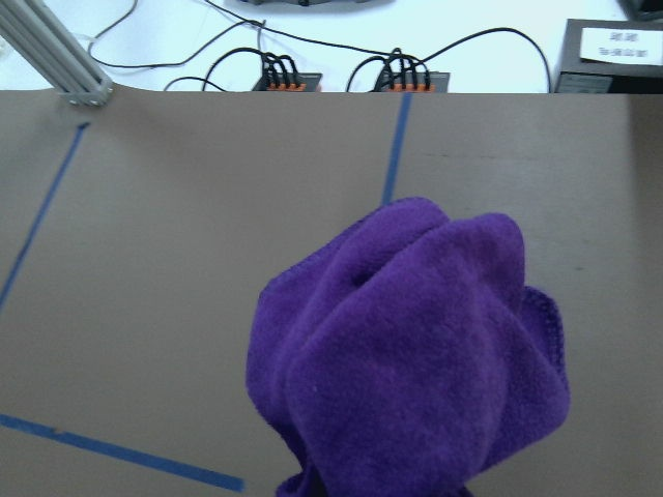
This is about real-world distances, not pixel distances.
The straight-line distance between the point at 115,158 and the point at 217,479 is 35.3 centimeters.
Seen from the camera, of the point at 200,442 and the point at 222,213 the further one is the point at 222,213.
The point at 53,66 sits 56.1 centimeters from the camera.
